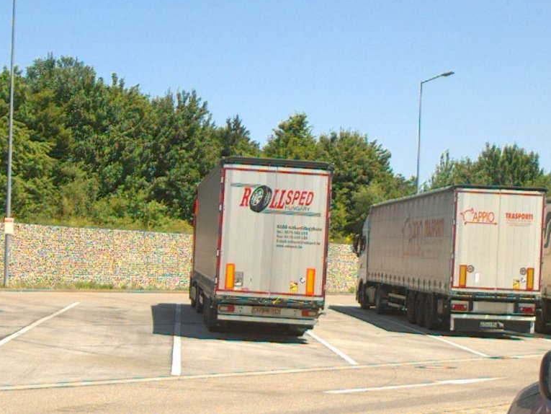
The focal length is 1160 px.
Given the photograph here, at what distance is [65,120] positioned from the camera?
57029mm

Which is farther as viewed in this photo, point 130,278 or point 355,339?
point 130,278

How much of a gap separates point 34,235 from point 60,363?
3083 centimetres

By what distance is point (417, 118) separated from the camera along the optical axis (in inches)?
2763

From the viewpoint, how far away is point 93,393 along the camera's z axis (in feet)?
50.4

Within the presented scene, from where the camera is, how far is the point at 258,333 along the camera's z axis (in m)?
29.0

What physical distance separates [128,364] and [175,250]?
118ft

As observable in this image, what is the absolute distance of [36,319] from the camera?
97.1ft

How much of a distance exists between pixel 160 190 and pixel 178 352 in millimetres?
38197

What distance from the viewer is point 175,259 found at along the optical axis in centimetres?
5564

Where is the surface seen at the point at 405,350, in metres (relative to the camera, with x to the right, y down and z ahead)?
(2.92, 3.06, 26.13)

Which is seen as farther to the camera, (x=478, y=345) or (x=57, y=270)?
(x=57, y=270)

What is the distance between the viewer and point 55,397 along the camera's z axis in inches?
578

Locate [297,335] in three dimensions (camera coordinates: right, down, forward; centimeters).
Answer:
(55, 307, 2914)

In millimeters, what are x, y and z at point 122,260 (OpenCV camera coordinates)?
(-7041, 2305, 53097)

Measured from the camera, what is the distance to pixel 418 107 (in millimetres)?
70102

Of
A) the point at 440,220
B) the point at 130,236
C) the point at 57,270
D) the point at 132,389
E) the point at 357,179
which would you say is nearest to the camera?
the point at 132,389

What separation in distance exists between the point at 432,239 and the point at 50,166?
24.1 metres

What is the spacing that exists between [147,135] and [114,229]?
22.1 feet

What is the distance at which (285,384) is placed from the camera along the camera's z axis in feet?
56.6

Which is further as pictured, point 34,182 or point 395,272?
point 34,182

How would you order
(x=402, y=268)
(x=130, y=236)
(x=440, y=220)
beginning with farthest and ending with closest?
(x=130, y=236)
(x=402, y=268)
(x=440, y=220)

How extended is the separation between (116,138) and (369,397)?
141 ft
